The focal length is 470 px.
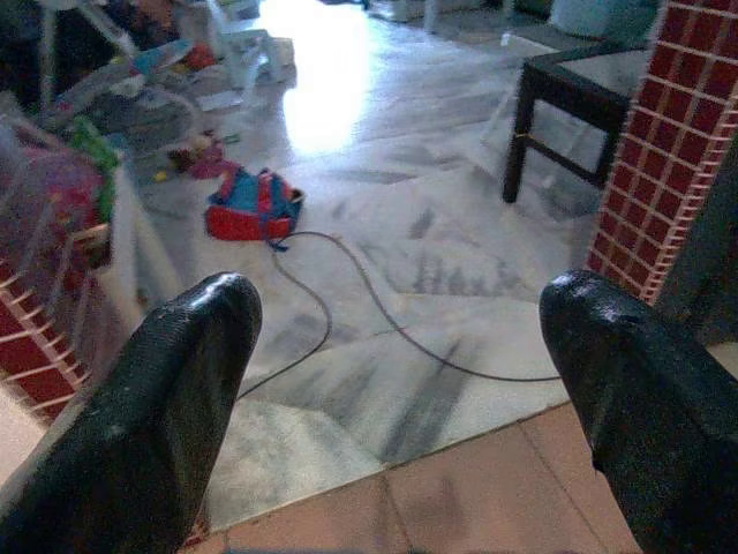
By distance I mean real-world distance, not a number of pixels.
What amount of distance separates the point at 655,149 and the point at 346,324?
27.88 inches

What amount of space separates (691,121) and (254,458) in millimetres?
913

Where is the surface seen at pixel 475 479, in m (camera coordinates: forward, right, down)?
(0.830, 0.182, 0.362)

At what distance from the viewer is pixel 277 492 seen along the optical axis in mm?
833

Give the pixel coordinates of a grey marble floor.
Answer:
(381, 232)

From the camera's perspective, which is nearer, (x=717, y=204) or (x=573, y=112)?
(x=717, y=204)

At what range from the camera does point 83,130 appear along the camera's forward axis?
95.2 cm

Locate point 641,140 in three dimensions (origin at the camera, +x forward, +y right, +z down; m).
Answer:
(0.775, 0.445, -0.222)

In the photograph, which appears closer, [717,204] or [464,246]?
[717,204]

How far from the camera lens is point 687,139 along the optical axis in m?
0.700

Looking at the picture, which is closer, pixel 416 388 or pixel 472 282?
pixel 416 388

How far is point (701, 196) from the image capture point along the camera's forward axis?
28.39 inches

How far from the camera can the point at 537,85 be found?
1193mm

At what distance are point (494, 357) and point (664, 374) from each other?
995 millimetres

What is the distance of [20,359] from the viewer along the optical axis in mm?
431

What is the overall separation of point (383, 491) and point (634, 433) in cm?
83.7

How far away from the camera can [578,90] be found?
3.526 feet

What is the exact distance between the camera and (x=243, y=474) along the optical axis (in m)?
0.859
